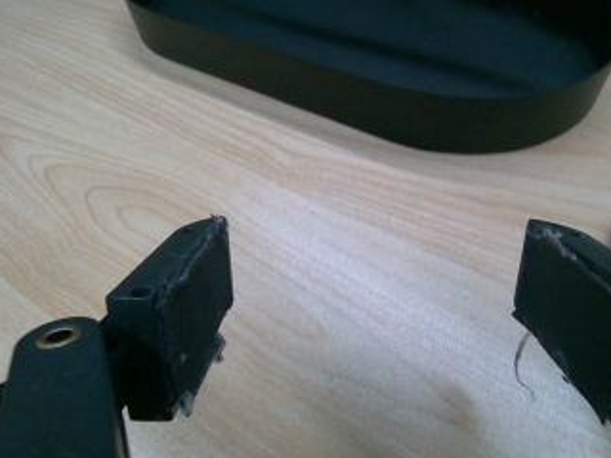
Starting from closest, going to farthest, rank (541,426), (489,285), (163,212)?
(541,426)
(489,285)
(163,212)

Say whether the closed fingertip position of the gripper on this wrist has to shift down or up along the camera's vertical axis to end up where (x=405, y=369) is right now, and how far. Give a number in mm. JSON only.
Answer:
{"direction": "down", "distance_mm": 36}

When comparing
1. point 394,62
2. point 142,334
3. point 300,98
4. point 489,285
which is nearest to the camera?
point 142,334

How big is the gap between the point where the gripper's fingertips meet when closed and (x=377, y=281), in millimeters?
36

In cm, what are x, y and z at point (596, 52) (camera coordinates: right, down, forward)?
(15.4, -9.4, 20.7)

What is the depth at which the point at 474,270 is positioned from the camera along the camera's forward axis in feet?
0.467

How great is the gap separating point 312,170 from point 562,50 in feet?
0.530

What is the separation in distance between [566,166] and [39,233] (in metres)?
0.220

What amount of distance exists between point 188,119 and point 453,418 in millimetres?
179

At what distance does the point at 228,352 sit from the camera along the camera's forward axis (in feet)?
0.441

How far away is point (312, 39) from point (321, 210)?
13.6 centimetres

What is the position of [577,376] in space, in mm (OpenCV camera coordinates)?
(51, 28, 73)

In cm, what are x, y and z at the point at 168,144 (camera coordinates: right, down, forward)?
(-6.4, -4.1, 20.3)

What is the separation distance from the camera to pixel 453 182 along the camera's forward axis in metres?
0.169

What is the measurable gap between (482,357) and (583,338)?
0.055 meters

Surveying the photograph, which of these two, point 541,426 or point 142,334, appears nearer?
point 142,334

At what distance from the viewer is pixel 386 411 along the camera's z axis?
0.117 metres

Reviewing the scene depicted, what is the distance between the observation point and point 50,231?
0.576 ft

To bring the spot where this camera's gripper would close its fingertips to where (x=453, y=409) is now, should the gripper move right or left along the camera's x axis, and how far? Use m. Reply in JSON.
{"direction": "right", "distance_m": 0.024}

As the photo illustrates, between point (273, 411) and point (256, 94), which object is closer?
point (273, 411)

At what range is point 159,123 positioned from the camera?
8.43 inches

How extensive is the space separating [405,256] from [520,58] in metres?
0.149

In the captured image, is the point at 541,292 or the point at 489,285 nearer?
the point at 541,292

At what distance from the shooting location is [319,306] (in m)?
0.141

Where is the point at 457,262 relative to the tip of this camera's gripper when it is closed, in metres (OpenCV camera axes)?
(0.036, 0.006, 0.034)

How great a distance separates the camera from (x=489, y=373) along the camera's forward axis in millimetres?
120

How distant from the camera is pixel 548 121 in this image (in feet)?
0.547
